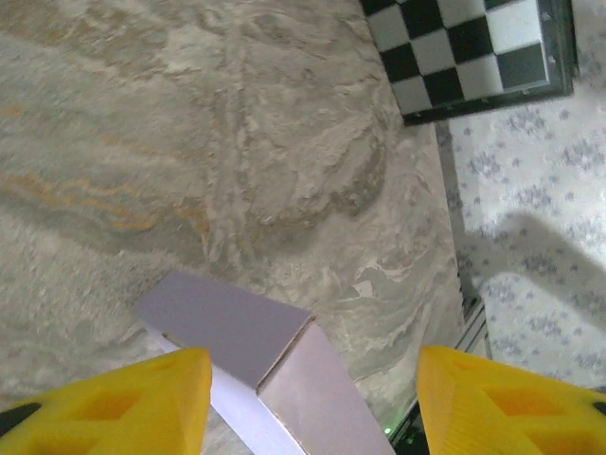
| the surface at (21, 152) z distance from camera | 20.0 cm |
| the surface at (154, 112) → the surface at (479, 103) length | 33.6 cm |
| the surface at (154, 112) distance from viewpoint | 25.1 cm |
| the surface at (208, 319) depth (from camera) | 19.0 cm |
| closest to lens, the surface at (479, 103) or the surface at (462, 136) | the surface at (479, 103) |
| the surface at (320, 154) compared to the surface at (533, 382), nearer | the surface at (533, 382) |
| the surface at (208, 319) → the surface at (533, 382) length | 15.3 cm |
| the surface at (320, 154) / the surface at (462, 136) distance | 33.9 cm |
